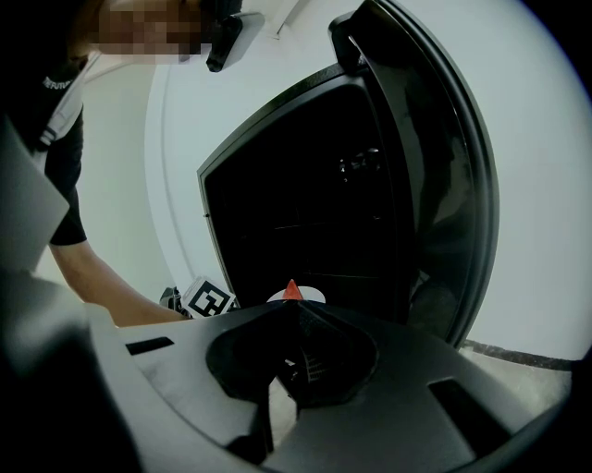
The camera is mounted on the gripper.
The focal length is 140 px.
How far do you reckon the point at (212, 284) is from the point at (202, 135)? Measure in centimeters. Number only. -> 74.8
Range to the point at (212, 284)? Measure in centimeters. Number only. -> 20.8
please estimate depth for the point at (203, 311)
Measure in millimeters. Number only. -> 182
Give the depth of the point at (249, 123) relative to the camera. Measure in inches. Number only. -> 6.2
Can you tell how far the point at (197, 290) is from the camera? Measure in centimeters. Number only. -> 19.0
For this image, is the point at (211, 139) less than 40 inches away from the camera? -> yep
